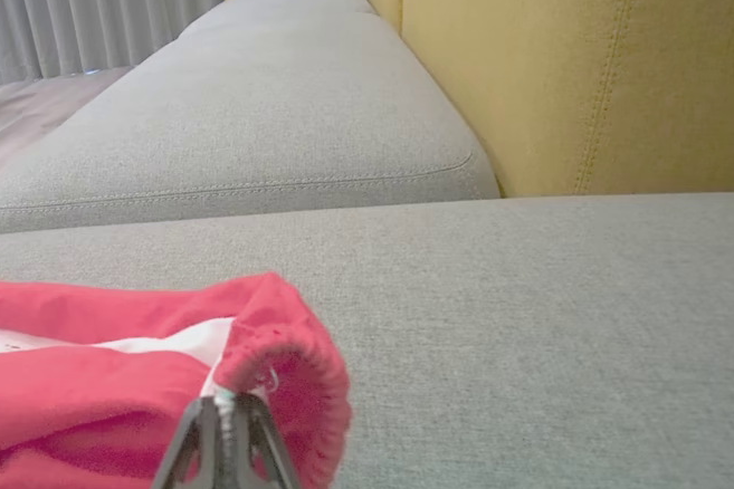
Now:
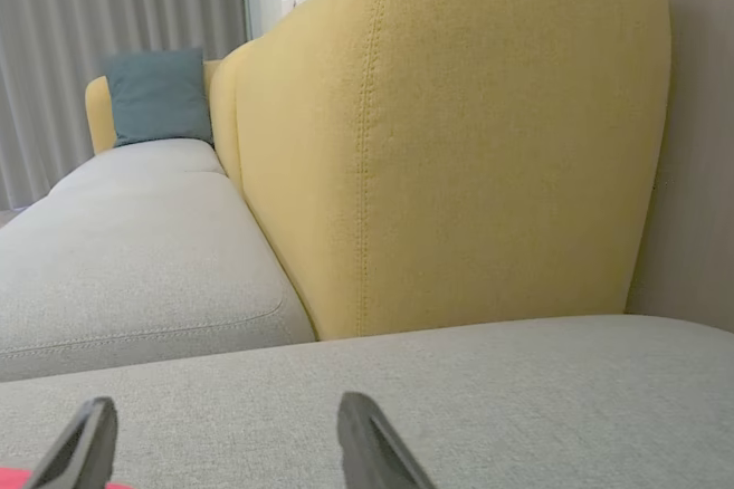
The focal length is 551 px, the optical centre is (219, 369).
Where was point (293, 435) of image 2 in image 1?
[552, 297]
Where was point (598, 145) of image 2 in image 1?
out of view
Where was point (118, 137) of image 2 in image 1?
out of view
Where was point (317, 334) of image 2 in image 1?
[507, 200]
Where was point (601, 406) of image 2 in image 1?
out of view
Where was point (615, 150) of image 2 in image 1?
out of view
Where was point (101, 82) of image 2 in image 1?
out of view
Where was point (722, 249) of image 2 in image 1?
out of view
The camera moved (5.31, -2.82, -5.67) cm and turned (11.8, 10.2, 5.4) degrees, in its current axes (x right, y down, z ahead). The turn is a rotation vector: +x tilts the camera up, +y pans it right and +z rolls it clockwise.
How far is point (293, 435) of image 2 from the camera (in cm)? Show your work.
Same point in image 1: (552, 297)
Lens distortion: small
With the camera's turn undone = (552, 297) rotated by (-11.8, -10.2, -5.4) degrees = (425, 388)
Disparity in x = 425 - 293 = 132 px
Pixels from centre = 425 - 219 = 206 px
Depth = (focal length * move right - pixels from centre * move ahead) / disparity = (551 * 5.31 - 206 * (-5.67)) / 132 = (2925.81 - (-1168.02)) / 132 = 4093.83 / 132 = 31.0 cm
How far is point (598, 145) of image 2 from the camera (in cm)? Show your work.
Same point in image 1: out of view, so can't triangulate
Depth ~ 47.6 cm
